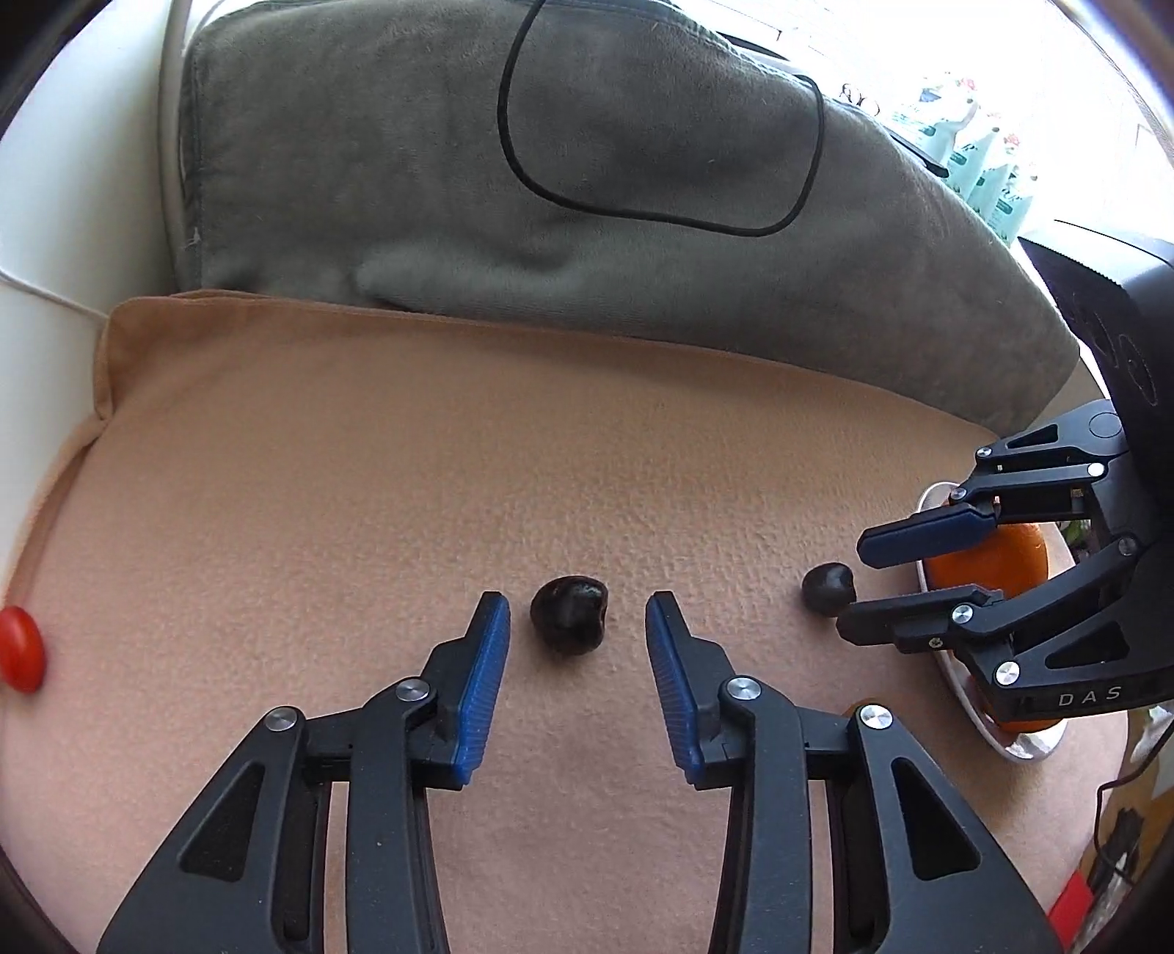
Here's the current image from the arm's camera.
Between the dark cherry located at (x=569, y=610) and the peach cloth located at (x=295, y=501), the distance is 108 mm.
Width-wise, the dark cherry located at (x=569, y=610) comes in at 23 mm.
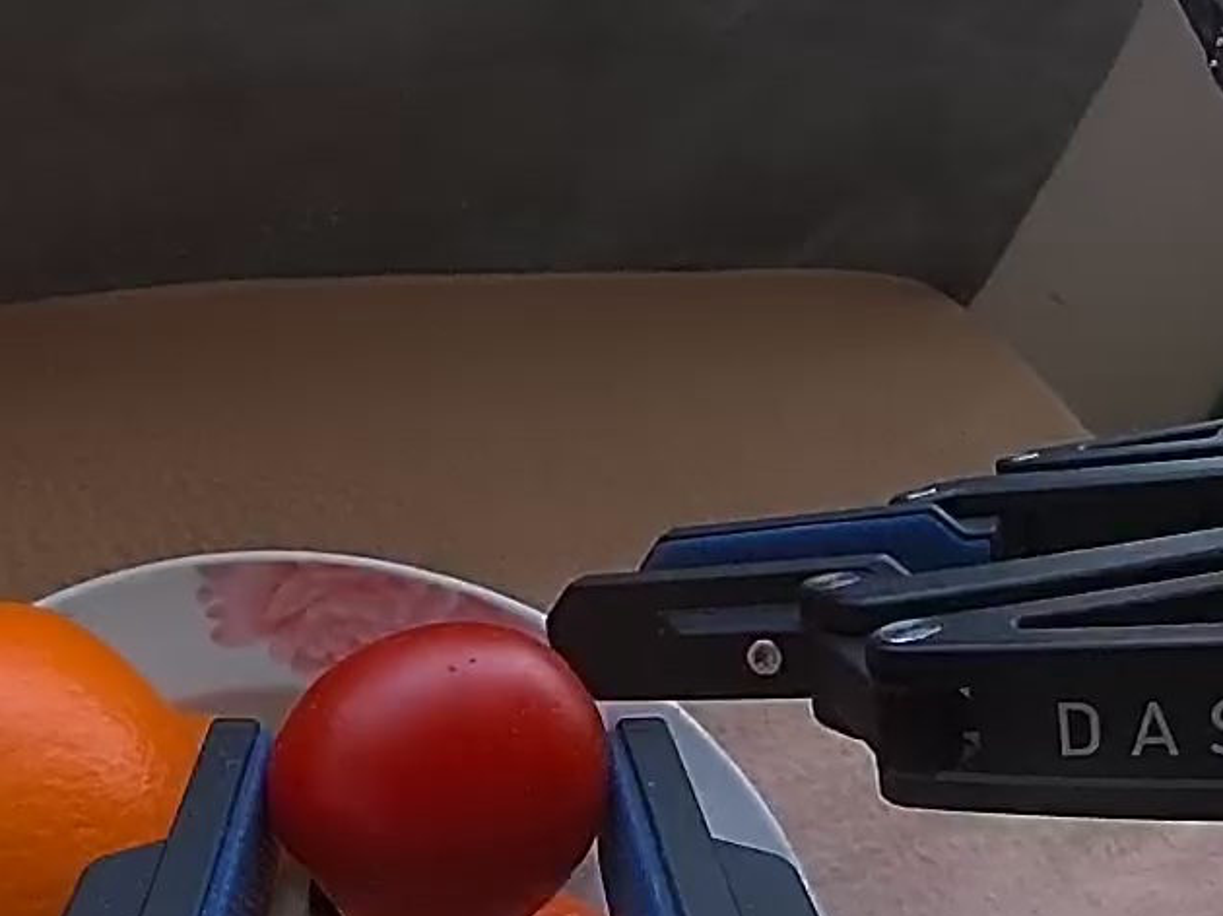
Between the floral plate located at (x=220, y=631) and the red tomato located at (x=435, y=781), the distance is 140 mm.
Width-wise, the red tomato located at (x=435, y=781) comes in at 30 mm.
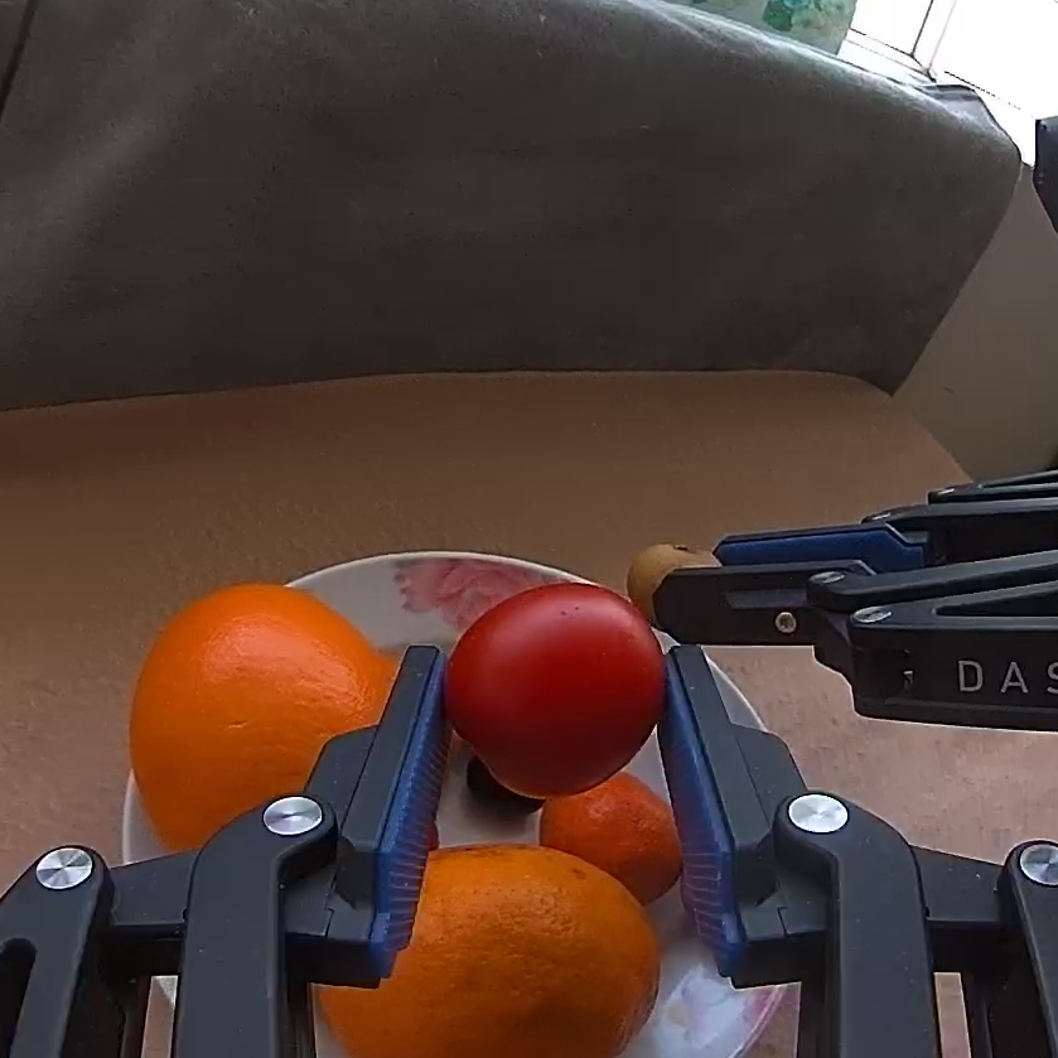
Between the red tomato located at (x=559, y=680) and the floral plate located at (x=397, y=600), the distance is 139 mm.
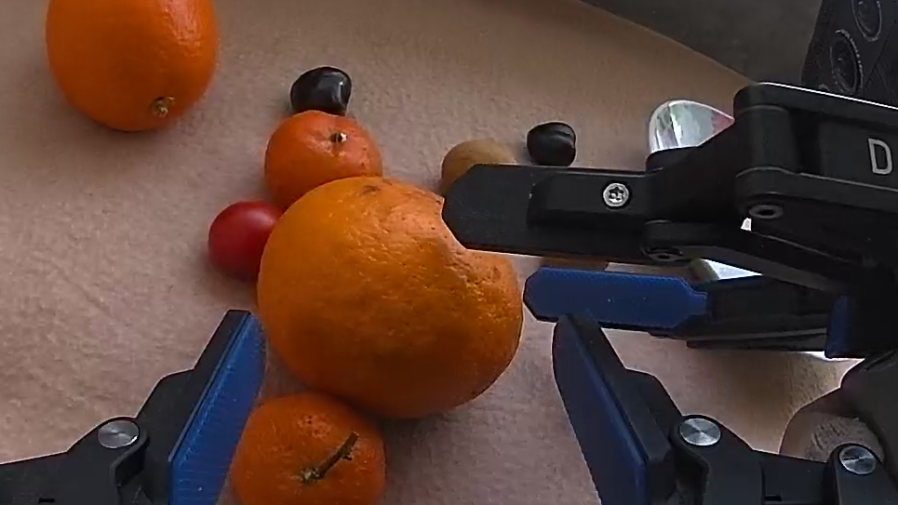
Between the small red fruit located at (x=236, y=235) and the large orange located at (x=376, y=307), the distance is 62 mm.
